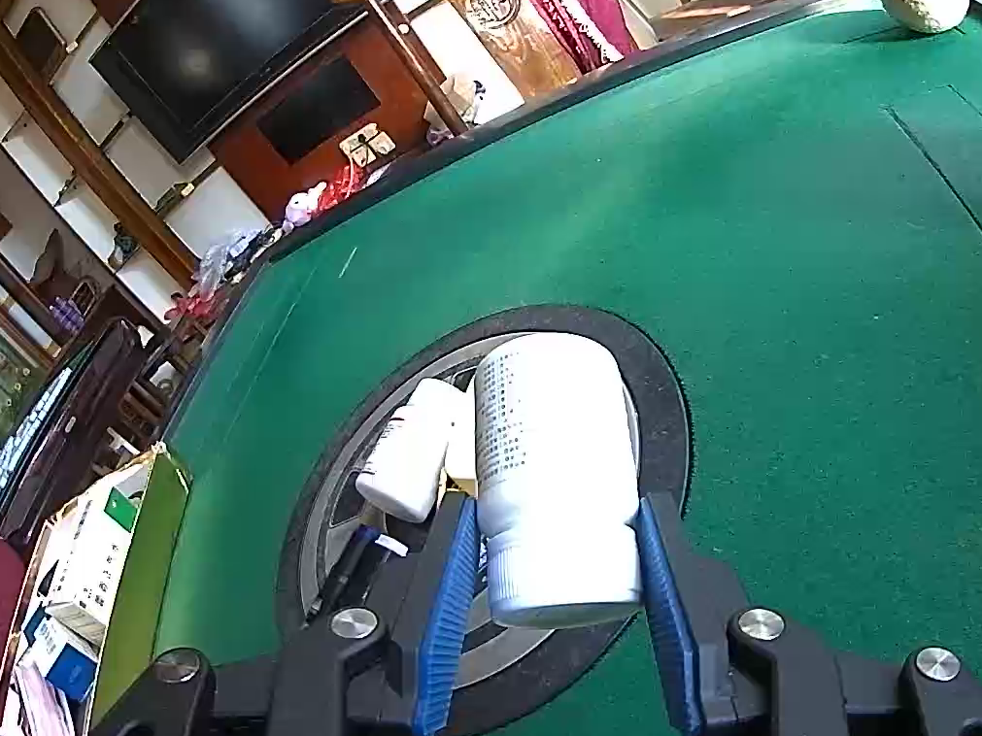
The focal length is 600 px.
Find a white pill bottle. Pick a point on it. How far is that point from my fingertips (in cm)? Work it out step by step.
Where the fingertips would meet: pixel (557, 529), depth ~ 12.9 cm
White pill bottle: pixel (555, 482), depth ~ 10.5 cm
Ahead = object depth - fingertip depth = 10.5 - 12.9 = -2.4 cm
Right of the fingertips ~ -0.1 cm
Down from the fingertips ~ -1.6 cm
Total distance = sqrt(ahead**2 + right**2 + down**2) = sqrt((-2.4)**2 + (-0.1)**2 + (-1.6)**2) = 2.9 cm
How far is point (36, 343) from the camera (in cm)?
225.0
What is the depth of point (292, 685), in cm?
6.3
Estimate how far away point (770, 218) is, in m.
0.270
